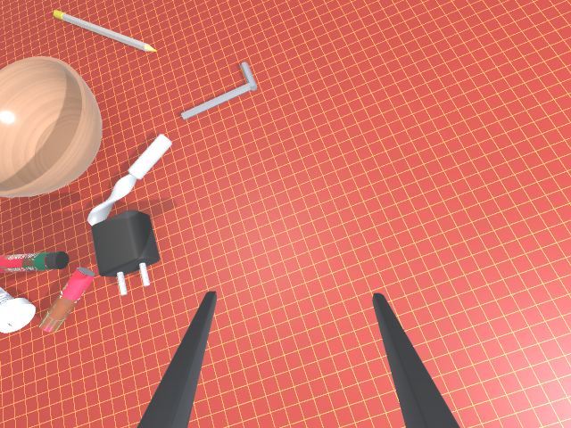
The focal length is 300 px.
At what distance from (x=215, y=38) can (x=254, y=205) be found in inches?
6.67

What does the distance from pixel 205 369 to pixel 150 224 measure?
0.384ft

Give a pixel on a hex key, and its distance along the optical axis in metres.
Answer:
[226,95], 0.256 metres

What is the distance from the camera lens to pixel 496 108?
0.220 m

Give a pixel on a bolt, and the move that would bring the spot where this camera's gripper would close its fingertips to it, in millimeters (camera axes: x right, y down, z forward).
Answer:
(14,312), offset (-209, 45, 117)

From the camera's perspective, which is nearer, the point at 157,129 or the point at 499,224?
the point at 499,224

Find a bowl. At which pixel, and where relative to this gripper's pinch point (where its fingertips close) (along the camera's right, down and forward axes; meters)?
[45, 127], offset (-0.231, -0.112, 0.173)

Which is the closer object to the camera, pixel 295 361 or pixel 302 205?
pixel 295 361

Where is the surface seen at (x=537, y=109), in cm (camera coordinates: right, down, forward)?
(18.1, -7.5, 21.5)

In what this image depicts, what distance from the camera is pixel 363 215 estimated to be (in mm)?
218

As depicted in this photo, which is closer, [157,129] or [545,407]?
[545,407]

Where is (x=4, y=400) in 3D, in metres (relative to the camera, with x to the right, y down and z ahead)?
(-0.218, 0.145, 0.232)

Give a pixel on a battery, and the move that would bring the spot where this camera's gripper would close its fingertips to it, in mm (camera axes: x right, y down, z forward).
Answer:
(66, 300), offset (-171, 36, 119)

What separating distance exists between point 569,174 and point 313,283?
188mm

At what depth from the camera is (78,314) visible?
23.8 cm

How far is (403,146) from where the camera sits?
8.87 inches

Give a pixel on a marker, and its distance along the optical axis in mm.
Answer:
(34, 261), 240 mm

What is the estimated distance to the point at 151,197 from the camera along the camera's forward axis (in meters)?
0.252

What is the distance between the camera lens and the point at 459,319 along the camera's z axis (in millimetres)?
192

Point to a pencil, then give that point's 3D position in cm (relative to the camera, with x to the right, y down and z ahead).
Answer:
[103, 31], at (-18.1, -18.1, 29.7)

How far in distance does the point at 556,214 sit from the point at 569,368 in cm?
9.4

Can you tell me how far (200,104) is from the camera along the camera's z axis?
0.872 ft

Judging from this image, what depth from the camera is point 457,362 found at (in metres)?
0.187
